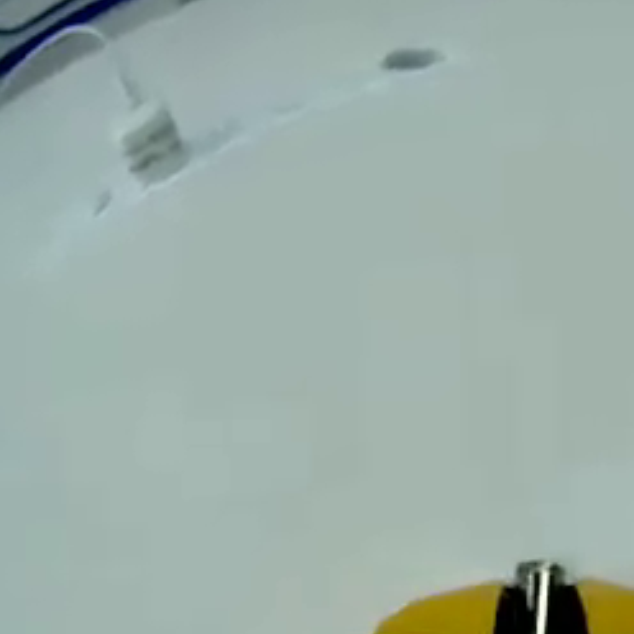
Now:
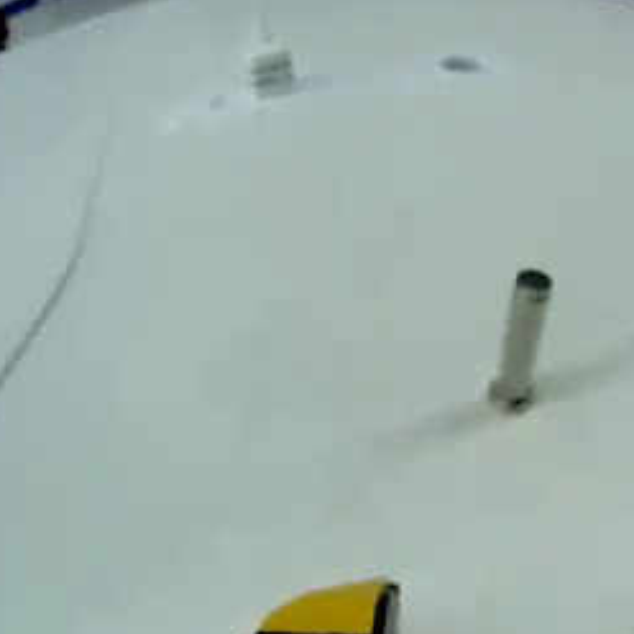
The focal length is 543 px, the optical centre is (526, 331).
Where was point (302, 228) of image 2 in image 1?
[209, 422]
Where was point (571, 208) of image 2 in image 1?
[608, 283]
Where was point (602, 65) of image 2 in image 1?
[592, 20]
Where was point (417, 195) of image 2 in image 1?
[366, 317]
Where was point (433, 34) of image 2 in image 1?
[371, 32]
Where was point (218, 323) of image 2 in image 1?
[134, 618]
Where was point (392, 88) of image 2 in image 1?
[319, 122]
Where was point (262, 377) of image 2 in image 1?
out of view
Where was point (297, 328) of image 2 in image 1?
[232, 626]
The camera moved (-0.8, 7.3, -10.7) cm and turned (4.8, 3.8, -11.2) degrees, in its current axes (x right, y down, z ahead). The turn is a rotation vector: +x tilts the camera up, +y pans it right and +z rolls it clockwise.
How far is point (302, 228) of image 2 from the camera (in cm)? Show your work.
Same point in image 1: (209, 422)
Lens distortion: too large to triangulate
Estimated depth ≈ 25.5 cm
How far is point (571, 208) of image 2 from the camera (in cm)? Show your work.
Same point in image 1: (608, 283)
Lens distortion: small
With the camera's turn undone = (608, 283) rotated by (-4.8, -3.8, 11.2) degrees = (575, 342)
Parallax in y = 342 − 208 = 134 px
Pixels from centre = 342 − 331 = 11 px
Depth = (focal length × move down − pixels from centre × move ahead) ÷ parallax = (543 × 7.3 − 11 × (-10.7)) ÷ 134 = (3963.9 − (-117.7)) ÷ 134 = 4081.6 ÷ 134 = 30.5 cm
